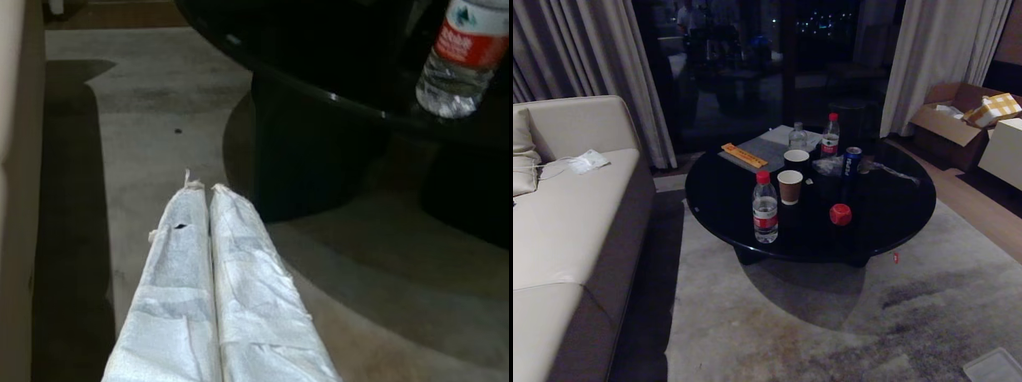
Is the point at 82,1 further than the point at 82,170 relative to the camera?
Yes

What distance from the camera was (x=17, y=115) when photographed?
0.60m

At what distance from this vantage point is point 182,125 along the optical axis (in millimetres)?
1347

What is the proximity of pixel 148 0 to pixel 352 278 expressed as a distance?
1353 mm

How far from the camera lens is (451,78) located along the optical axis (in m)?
0.61

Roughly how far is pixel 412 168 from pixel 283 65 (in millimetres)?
716

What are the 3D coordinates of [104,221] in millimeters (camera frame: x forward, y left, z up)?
(1045, 305, -62)

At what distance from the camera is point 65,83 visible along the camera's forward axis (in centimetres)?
143.7

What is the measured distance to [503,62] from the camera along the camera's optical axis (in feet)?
2.55

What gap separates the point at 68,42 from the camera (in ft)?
5.34

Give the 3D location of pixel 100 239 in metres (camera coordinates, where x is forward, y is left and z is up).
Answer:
(1.004, 0.300, -0.095)

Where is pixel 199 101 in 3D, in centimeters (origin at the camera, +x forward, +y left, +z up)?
(143.9, 15.4, 23.4)

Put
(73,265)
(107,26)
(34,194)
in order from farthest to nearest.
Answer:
(107,26)
(73,265)
(34,194)

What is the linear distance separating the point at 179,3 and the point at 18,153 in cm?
37.5

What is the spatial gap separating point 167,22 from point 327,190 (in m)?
0.98

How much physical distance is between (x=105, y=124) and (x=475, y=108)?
89.9cm

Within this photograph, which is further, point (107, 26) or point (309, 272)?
point (107, 26)

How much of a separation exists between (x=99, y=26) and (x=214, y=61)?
17.07 inches

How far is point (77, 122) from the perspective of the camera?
1.30 meters

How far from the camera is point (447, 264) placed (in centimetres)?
109.8

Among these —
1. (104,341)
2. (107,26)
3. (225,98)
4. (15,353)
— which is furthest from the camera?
(107,26)

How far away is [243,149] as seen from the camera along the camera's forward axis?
1287 mm

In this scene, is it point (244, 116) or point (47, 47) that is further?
point (47, 47)
